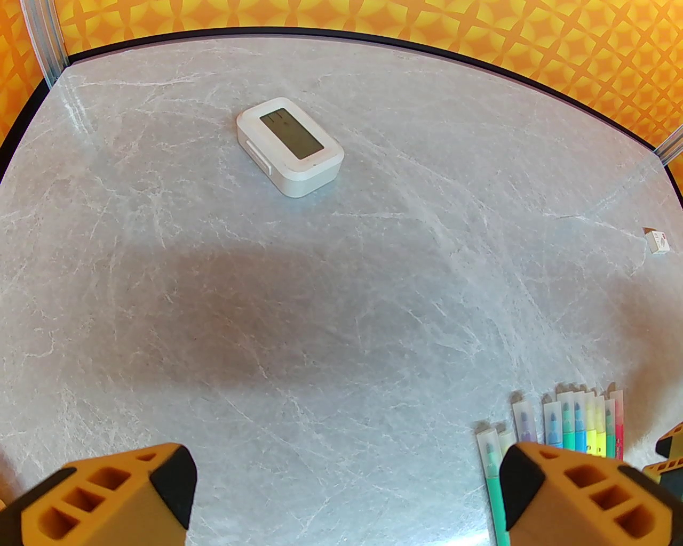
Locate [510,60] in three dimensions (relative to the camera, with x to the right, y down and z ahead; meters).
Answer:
(0.260, -0.344, 0.407)

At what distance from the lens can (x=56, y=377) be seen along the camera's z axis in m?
0.19

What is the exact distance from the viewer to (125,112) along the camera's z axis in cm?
27.4

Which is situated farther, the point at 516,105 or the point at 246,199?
the point at 516,105

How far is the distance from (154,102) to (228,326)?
0.801 ft

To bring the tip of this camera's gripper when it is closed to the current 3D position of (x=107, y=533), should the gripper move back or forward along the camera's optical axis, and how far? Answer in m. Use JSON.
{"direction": "back", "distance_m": 0.047}

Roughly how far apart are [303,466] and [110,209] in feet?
0.79

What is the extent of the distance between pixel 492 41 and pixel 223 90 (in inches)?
14.89

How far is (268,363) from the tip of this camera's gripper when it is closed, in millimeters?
138

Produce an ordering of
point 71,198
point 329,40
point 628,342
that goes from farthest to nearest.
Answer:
point 329,40 → point 628,342 → point 71,198

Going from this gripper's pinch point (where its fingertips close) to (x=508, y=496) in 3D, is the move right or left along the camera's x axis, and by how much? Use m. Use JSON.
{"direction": "right", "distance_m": 0.053}

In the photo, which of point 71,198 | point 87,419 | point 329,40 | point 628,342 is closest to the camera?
point 87,419

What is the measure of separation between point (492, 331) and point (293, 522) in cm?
20.0

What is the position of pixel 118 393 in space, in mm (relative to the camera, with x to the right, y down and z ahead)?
(-148, 71, 197)

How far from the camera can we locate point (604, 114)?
0.47m

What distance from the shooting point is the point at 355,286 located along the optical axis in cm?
25.2

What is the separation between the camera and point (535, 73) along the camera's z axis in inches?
16.63

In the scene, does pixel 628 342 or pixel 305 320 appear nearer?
pixel 305 320

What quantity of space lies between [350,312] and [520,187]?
22.5cm

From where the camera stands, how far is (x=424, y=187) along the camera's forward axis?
29.4 centimetres

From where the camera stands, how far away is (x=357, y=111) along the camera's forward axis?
31.4 centimetres

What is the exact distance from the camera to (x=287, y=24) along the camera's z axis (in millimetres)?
362

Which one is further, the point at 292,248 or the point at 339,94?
the point at 339,94

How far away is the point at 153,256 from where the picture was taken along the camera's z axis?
0.765 ft

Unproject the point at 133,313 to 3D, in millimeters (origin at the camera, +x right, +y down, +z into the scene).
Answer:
(-142, 18, 217)

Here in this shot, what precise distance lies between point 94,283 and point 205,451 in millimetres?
145

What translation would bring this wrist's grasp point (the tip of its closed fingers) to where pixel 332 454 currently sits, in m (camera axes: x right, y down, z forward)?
(0.001, 0.061, 0.119)
